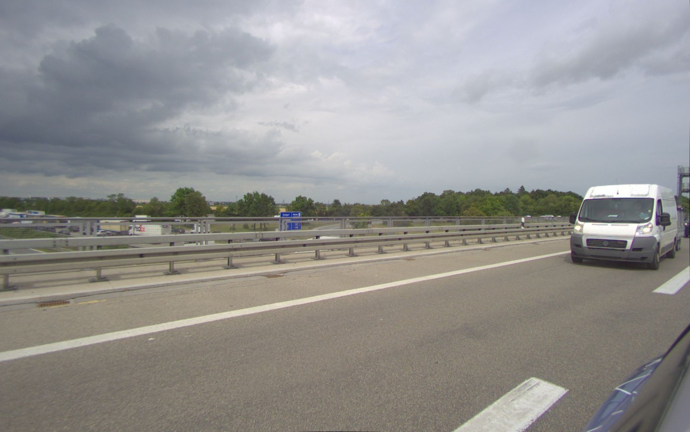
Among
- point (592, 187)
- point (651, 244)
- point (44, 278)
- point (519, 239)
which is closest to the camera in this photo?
point (44, 278)

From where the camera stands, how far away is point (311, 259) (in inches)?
400

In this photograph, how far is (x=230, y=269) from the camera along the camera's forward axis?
842 centimetres

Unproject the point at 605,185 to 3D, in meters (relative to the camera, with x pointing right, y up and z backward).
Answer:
(8.55, 0.82, -11.51)

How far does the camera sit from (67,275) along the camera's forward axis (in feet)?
23.5

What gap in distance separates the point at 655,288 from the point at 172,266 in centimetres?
1037

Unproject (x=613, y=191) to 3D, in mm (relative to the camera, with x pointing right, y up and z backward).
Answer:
(8520, 603, -11128)

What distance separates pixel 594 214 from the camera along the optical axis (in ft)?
39.3

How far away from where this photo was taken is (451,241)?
1626 centimetres

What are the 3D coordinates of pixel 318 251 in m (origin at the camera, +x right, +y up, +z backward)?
(-0.62, -1.11, -10.41)

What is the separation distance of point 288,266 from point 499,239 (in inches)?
514

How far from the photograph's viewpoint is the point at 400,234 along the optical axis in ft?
40.1

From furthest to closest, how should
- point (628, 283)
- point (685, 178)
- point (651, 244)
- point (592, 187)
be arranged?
1. point (685, 178)
2. point (592, 187)
3. point (651, 244)
4. point (628, 283)

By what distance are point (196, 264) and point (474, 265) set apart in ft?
24.5

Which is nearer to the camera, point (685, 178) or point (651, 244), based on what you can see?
point (651, 244)

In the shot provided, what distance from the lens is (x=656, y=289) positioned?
701 cm

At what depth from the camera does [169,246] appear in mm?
7491

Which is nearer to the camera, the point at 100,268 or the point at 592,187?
the point at 100,268

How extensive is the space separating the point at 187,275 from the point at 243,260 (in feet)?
6.23

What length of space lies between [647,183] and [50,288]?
596 inches

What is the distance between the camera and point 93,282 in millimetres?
6714

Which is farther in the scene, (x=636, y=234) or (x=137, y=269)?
(x=636, y=234)

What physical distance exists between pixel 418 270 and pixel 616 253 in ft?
18.8
